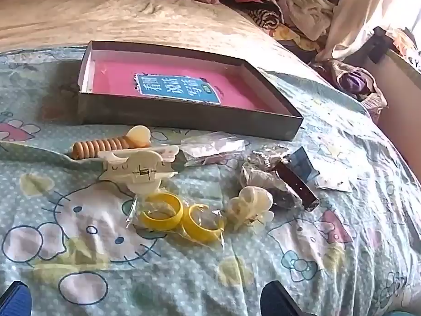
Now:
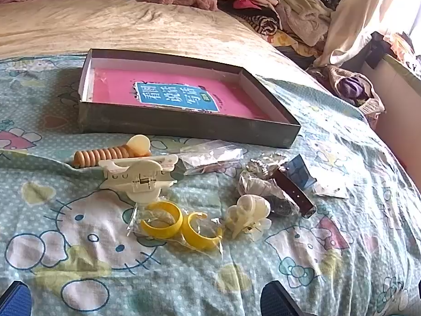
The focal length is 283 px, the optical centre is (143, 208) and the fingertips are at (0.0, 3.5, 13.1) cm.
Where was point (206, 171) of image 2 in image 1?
[207, 163]
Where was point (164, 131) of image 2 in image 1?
[165, 122]
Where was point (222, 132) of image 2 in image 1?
[223, 124]
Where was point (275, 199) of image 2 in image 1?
[278, 192]
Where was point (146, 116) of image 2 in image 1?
[147, 107]
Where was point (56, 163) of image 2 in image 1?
[55, 155]
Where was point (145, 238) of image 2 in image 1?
[145, 230]
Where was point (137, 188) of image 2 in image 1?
[136, 179]
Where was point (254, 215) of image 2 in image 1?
[256, 207]
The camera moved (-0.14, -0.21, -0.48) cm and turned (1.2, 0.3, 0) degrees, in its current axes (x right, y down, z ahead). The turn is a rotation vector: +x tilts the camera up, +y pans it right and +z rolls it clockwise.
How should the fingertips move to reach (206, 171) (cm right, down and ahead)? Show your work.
In image 1: (207, 163)
Lens distortion: small
Corrected for the turn = (207, 163) rotated by (-1.2, -0.3, 0) degrees = (205, 169)
Shift in y = 169 - 171 = -2 px, too small to triangulate
Depth ≈ 29.3 cm
Right of the camera ≈ 6.7 cm
Down from the camera ≈ -3.8 cm
Offset = (right, down, depth) - fingertips = (6.7, -3.8, 29.3) - (0.0, 3.5, 13.1) = (6.7, -7.3, 16.2) cm
Between the fingers? no
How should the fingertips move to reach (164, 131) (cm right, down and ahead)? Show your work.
In image 1: (165, 122)
Lens distortion: small
Corrected for the turn = (165, 122) rotated by (-1.2, -0.3, 0) degrees = (163, 128)
Shift in y = 128 - 131 = -3 px, too small to triangulate
Depth ≈ 32.9 cm
Right of the camera ≈ 2.5 cm
Down from the camera ≈ -9.2 cm
Offset = (right, down, depth) - fingertips = (2.5, -9.2, 32.9) - (0.0, 3.5, 13.1) = (2.5, -12.7, 19.8) cm
Between the fingers? no
